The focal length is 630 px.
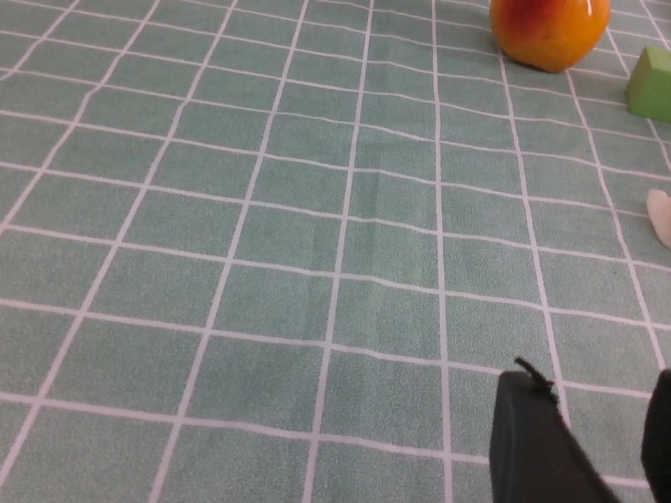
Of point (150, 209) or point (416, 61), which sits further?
point (416, 61)

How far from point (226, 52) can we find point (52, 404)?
258 millimetres

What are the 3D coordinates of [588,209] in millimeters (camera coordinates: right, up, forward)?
(135, 23, 334)

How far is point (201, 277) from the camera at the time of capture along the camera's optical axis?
0.870 ft

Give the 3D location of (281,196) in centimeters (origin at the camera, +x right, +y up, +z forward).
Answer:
(-2.6, 2.7, 30.9)

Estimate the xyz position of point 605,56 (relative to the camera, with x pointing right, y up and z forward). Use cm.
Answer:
(20.1, 14.5, 46.9)

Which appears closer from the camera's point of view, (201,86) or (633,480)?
(633,480)

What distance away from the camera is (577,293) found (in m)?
0.287

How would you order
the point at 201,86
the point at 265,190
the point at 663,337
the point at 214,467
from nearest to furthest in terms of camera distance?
the point at 214,467
the point at 663,337
the point at 265,190
the point at 201,86

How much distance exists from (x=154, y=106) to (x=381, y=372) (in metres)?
0.202

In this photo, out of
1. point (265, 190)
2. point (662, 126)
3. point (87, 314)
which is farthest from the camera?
point (662, 126)

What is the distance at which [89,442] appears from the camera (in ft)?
0.684

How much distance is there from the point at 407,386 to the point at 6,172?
0.679 feet

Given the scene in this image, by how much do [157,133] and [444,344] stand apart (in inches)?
7.31

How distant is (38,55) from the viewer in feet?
1.217

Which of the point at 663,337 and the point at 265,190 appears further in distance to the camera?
the point at 265,190

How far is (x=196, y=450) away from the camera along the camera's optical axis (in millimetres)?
211

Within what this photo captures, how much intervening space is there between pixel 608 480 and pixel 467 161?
7.33 inches

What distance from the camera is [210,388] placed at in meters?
0.228

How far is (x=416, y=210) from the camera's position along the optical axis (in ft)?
1.031

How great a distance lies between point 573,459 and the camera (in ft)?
0.286

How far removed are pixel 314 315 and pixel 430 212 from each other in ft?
0.300

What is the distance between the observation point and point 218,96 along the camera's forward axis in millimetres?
364
